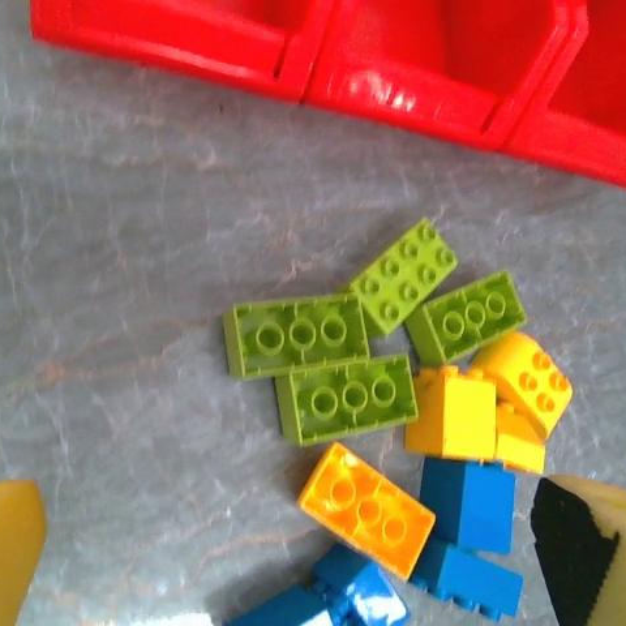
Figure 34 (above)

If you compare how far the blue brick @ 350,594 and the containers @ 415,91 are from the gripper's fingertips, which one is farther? the containers
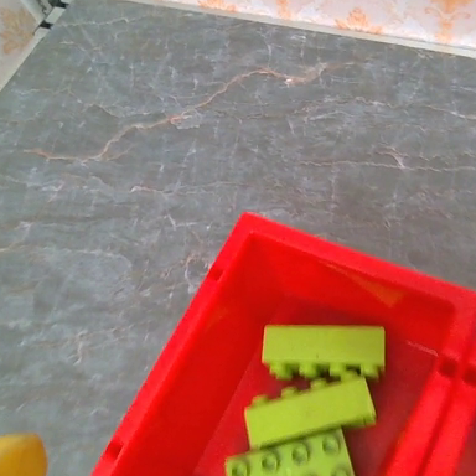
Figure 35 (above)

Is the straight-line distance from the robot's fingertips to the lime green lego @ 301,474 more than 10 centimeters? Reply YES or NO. YES
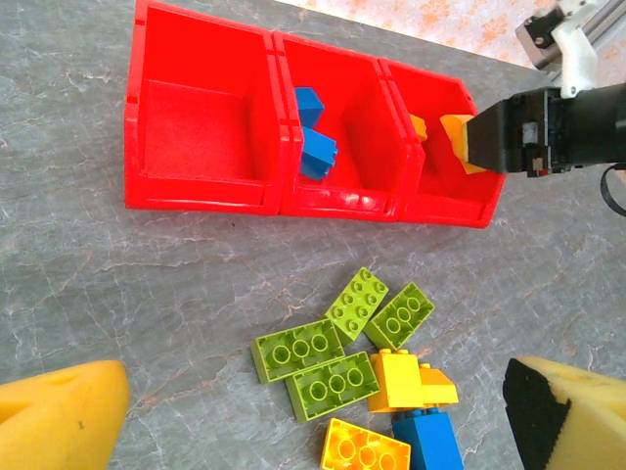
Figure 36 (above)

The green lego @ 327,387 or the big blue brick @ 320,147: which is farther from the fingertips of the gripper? the big blue brick
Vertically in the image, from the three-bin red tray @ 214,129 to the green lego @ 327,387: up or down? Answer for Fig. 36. down
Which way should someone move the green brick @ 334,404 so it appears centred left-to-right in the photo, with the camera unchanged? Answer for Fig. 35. left
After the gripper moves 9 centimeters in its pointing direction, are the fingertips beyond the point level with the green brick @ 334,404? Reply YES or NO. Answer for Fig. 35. NO
